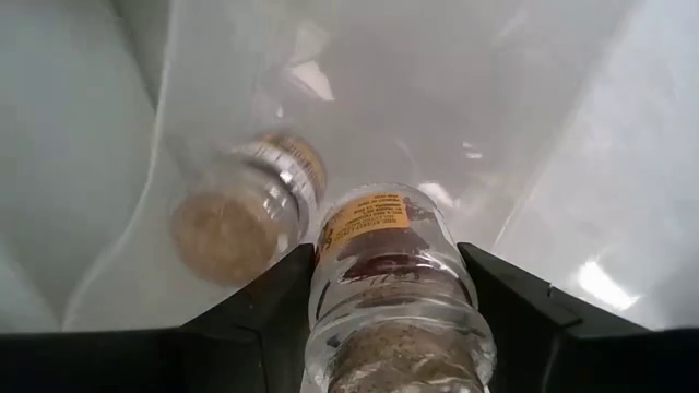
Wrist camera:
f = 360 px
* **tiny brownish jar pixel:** (391, 286)
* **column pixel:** can't see any column
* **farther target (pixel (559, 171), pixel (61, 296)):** pixel (61, 296)
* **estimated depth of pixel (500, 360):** 3 in
